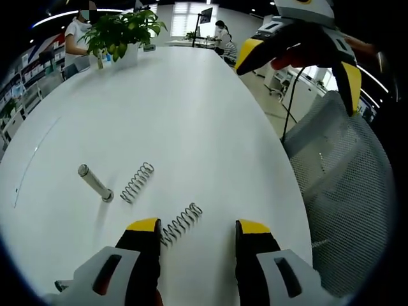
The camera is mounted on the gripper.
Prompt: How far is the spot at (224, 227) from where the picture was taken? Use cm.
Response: 12.8 cm.

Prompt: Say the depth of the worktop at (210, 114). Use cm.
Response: 24.8 cm.

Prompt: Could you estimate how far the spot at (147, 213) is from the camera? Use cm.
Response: 12.6 cm.

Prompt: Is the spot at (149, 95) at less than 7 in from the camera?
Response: No.

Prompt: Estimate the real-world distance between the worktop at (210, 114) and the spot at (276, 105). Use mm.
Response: 2592 mm.

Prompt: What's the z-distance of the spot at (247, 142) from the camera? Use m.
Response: 0.213 m.

